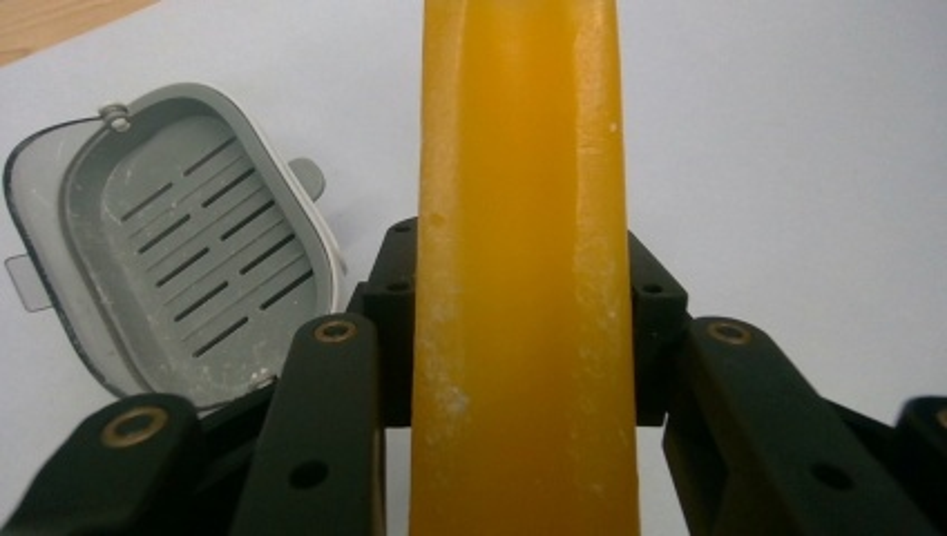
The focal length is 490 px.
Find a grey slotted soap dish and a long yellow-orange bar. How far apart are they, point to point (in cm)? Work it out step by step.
Grey slotted soap dish: pixel (188, 266), depth ≈ 18.8 cm
Long yellow-orange bar: pixel (523, 385), depth ≈ 7.1 cm
Gap in the image plane ≈ 12.0 cm
Depth gap = 18.8 - 7.1 = 11.7 cm
Distance = √(gap in the image plane² + depth gap²) = √(12.0² + 11.7²) = 16.8 cm
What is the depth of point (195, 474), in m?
0.060
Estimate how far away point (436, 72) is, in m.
0.079
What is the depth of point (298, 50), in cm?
25.5
